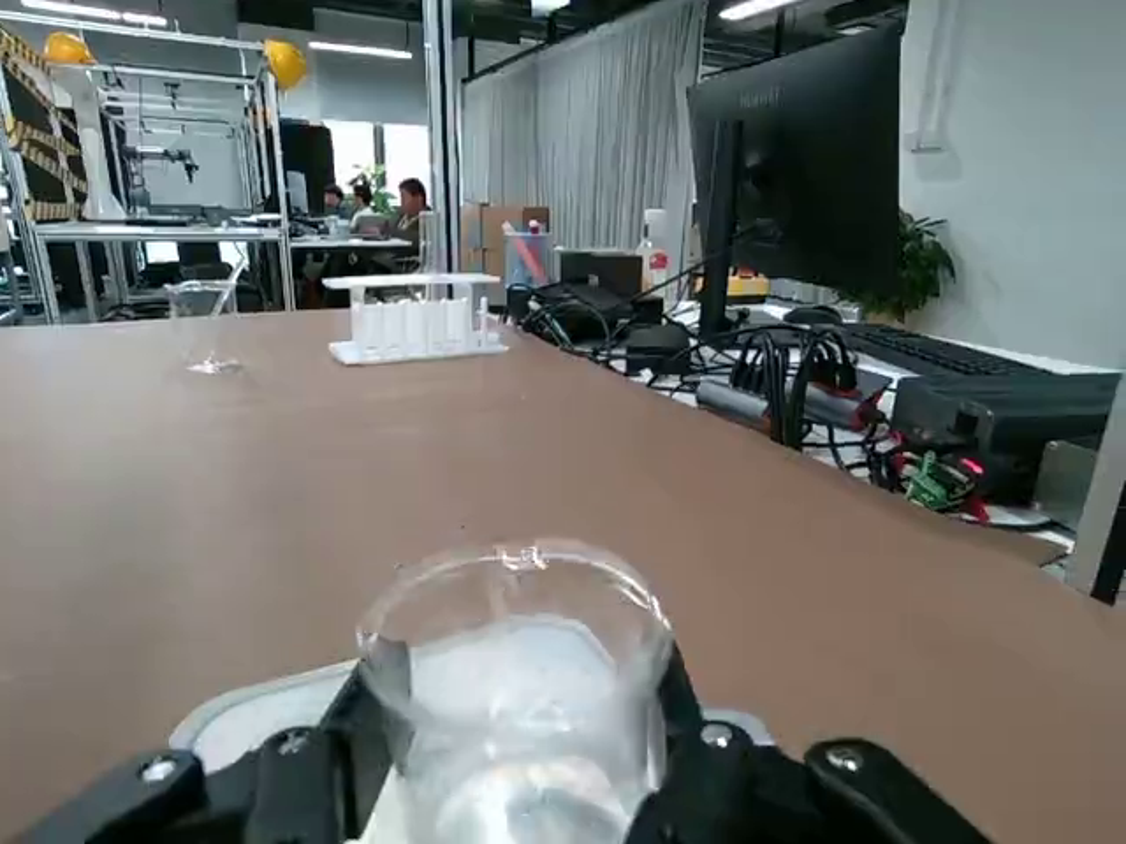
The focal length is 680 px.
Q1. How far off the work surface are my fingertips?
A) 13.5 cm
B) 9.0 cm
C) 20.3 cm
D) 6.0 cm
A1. B) 9.0 cm

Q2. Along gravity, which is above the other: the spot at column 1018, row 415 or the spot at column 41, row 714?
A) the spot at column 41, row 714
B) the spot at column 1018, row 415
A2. B) the spot at column 1018, row 415

